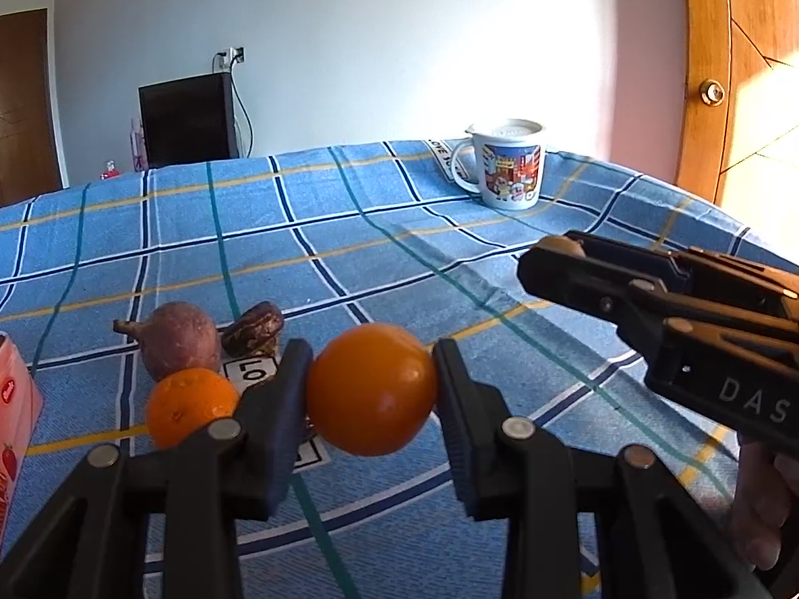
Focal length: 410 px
Filling the blank in 'the orange at pixel 373,380 is to the ___ of the printed mug', which word makes it true, right or left?
left
If the arm picks up objects in order from the left of the image to the right, which does it grab first, the orange at pixel 373,380 or the printed mug?
the orange
Would the camera flash's light be weaker by the time it reached the orange at pixel 373,380 than at the printed mug?
no
